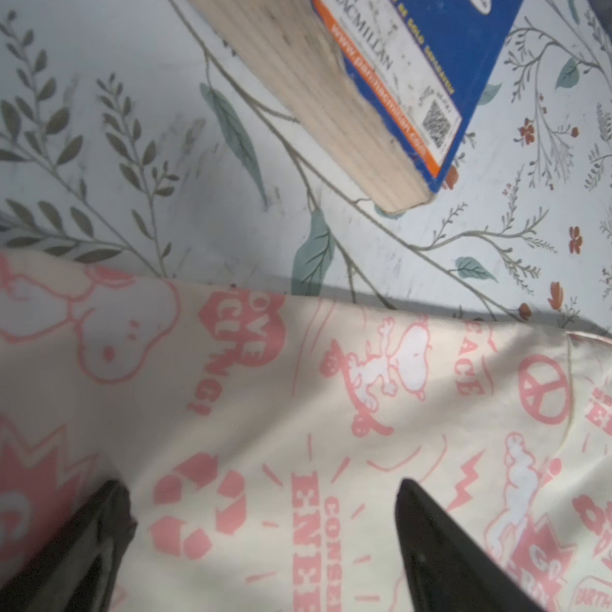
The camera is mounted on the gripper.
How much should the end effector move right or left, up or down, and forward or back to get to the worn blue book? right by 2.2 inches, up by 4.2 inches, forward by 3.3 inches
